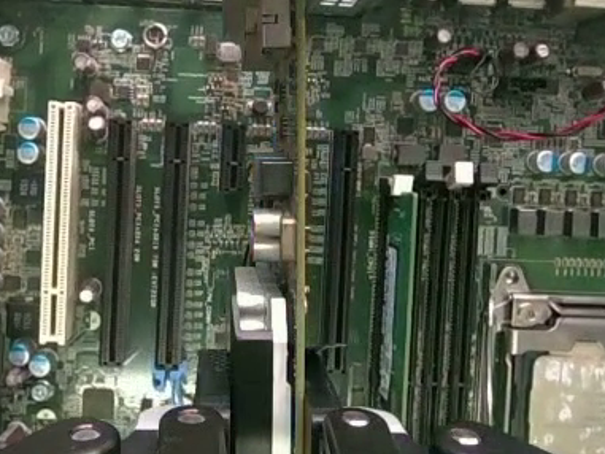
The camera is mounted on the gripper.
The depth of pixel (527, 300) is 0.249m.
From the viewpoint of this photo, pixel (581, 184) is 0.250m away.
The photo places pixel (456, 235) at a depth of 0.246m.
Of pixel (316, 443) and pixel (83, 103), the camera is closer to pixel (316, 443).
Pixel (331, 227) lies at roughly 0.237m from the camera.
Straight-line distance, pixel (581, 184) to pixel (456, 235): 0.052m.
The straight-line distance between pixel (577, 442) and pixel (83, 103) is 0.225m.
